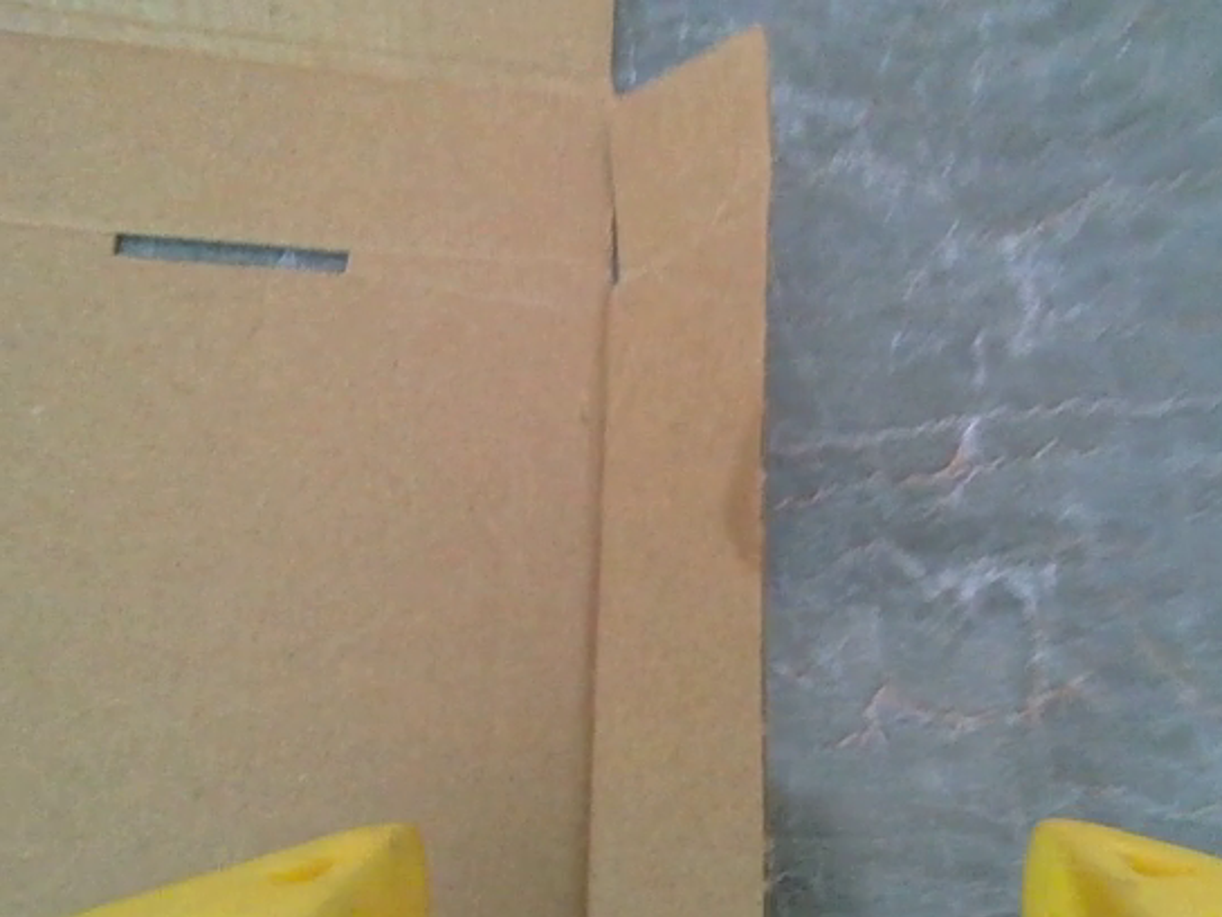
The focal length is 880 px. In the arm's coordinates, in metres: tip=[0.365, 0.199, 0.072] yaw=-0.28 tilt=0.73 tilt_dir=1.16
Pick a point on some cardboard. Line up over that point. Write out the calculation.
Cardboard: at (335, 574)
Going straight down, the gripper lands at: (684, 831)
Offset right in the image ≈ -0.060 m
Offset up in the image ≈ 0.043 m
Image right, in the arm's axes = (cos(yaw), sin(yaw)) = (cos(-0.28), sin(-0.28)) = (0.961, -0.276)
Image up, in the arm's axes = (-sin(yaw), cos(yaw)) = (0.276, 0.961)
Move = offset right × image right + offset up × image up = -0.060 × (0.961, -0.276) + 0.043 × (0.276, 0.961) = (-0.046, 0.058) m
Target = tip + move = (0.365, 0.199) + (-0.046, 0.058) = (0.319, 0.257) m
Distance to move = √((-0.046)² + 0.058²) = 0.074 m
Already lined up (within 0.02 m)? 0.074 ≥ 0.02, so no
